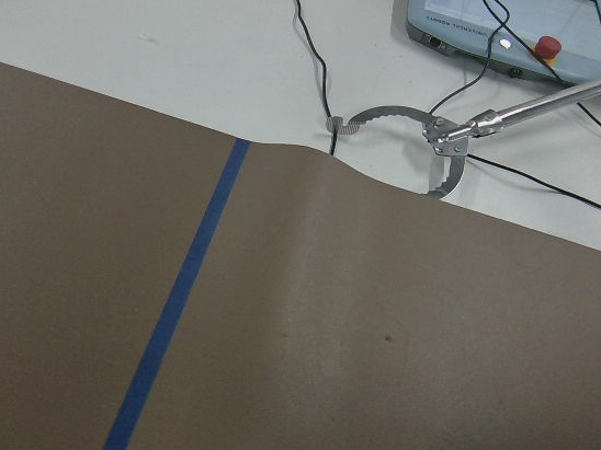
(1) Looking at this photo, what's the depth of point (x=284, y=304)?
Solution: 29.1 centimetres.
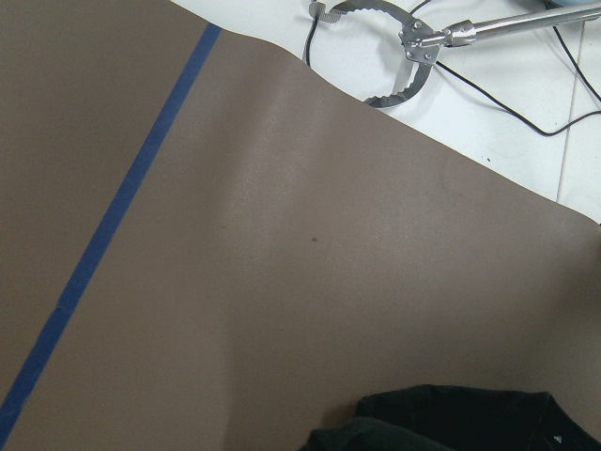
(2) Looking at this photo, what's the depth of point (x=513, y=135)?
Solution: 52.0 centimetres.
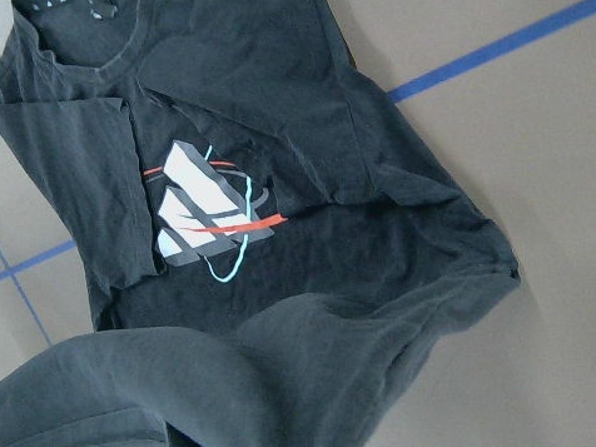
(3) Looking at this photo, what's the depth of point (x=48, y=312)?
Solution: 77.4 centimetres.
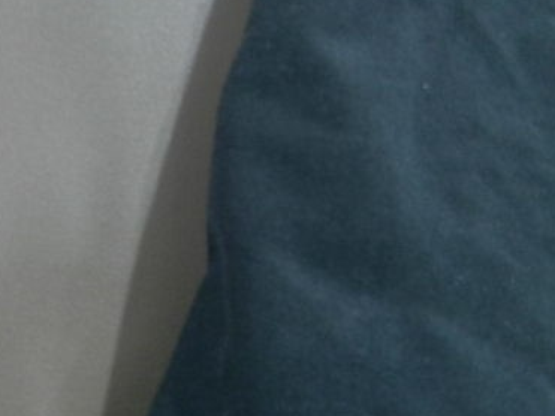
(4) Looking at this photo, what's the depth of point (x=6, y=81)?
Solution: 13.6 centimetres.
